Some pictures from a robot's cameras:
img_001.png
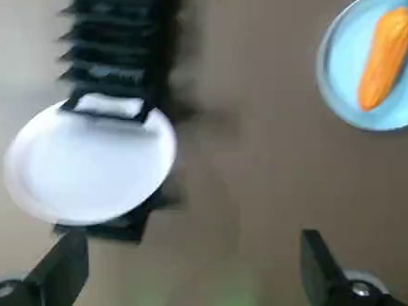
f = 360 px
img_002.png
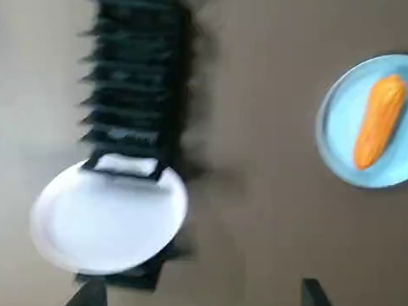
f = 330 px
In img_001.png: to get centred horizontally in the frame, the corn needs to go left.
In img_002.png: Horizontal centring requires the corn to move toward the left.
